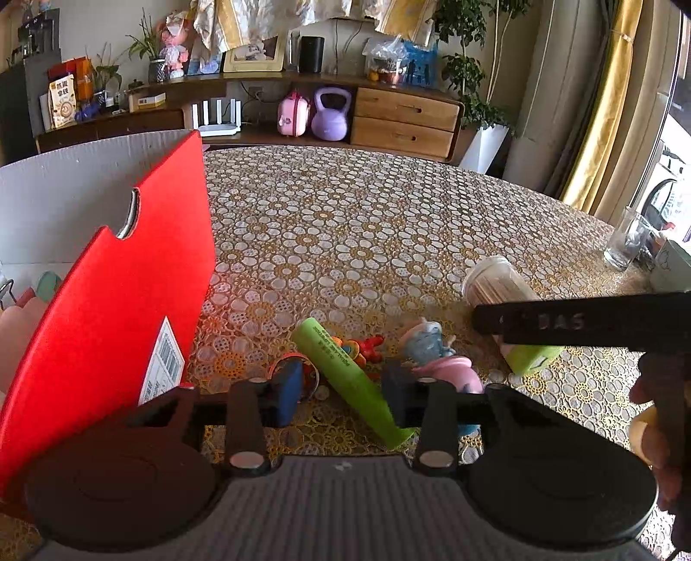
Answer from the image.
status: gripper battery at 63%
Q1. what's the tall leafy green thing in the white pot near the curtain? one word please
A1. plant

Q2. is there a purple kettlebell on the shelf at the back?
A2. yes, there is

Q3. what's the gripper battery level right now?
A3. 63%

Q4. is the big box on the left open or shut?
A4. the box on the left is open at the top.

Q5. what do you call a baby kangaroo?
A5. a joey

Q6. What is the depth value of the point at (x=527, y=43)? Roughly is fine.
A6. 45 inches.

Q7. How far are the point at (x=143, y=144) and the red box at (x=108, y=311) from each other? Roughly is fine.
A7. 5 inches.

